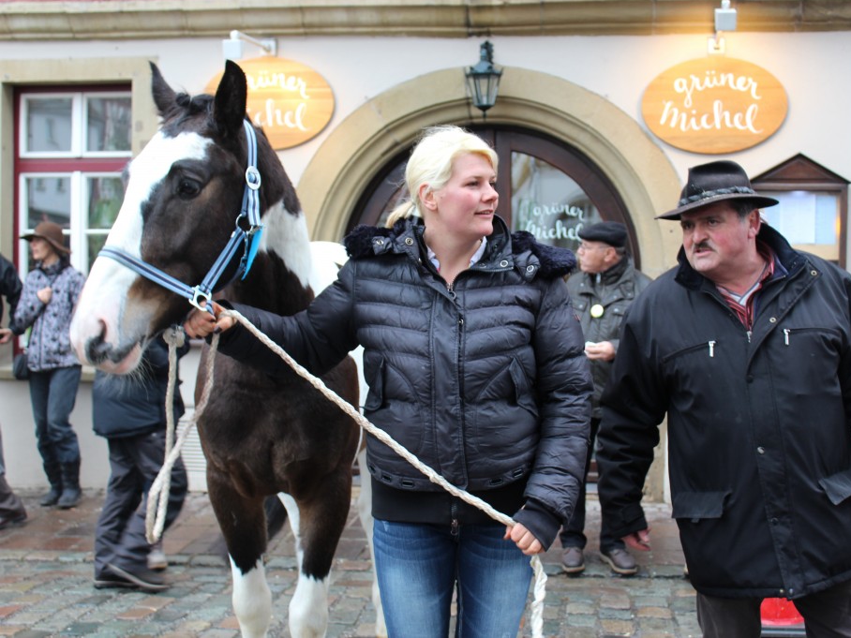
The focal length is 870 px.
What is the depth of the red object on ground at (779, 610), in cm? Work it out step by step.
Endpoints: (760, 618), (803, 618)
Physical span ~ 19.3 cm
Span in the image = 803 - 760 = 43 px
Depth = focal length * physical span / span in the image = 870 * 19.3 / 43 = 390.5 cm
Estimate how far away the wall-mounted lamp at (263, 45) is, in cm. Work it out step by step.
Endpoints: (222, 42), (276, 54)
Physical span ~ 41.1 cm
Span in the image = sqrt((276 - 222)**2 + (54 - 42)**2) = 55 px
Depth = focal length * physical span / span in the image = 870 * 41.1 / 55 = 650.1 cm
